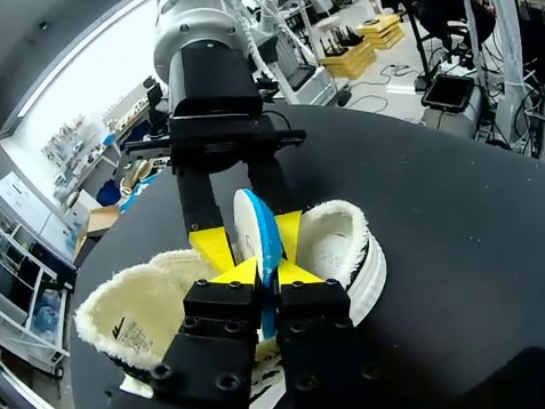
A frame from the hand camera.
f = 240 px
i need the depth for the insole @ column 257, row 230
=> About 0.11m from the camera.
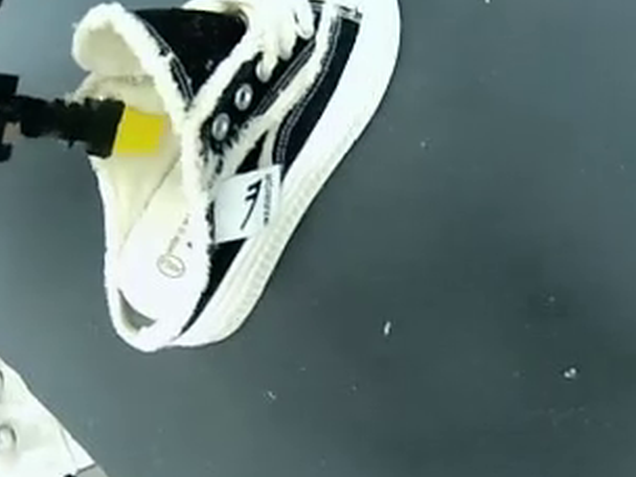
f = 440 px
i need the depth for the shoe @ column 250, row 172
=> About 0.20m from the camera.
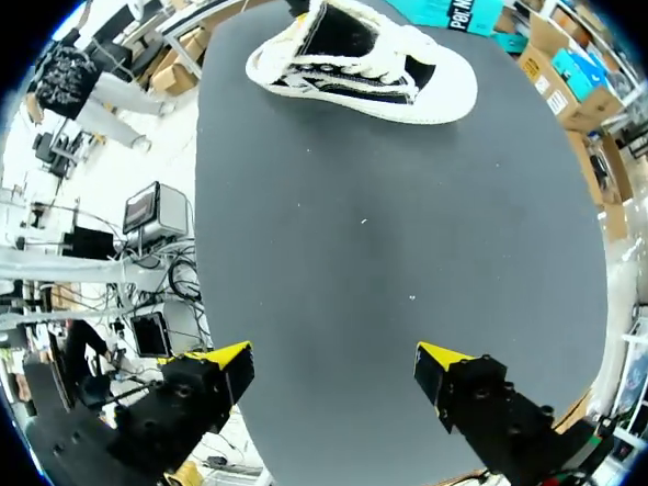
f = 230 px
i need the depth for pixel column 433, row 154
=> About 0.25m from the camera.
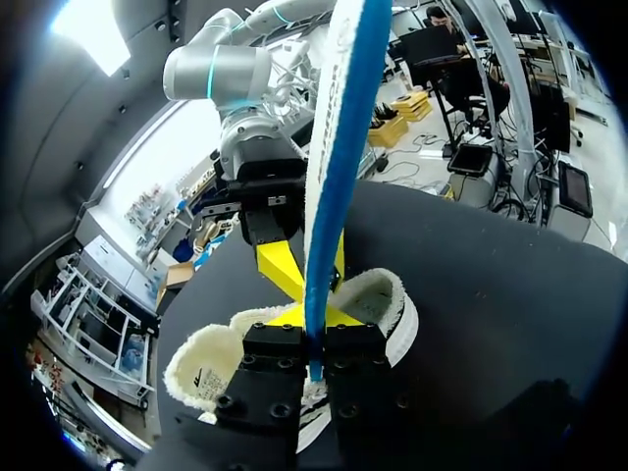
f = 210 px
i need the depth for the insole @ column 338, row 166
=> About 0.05m from the camera.
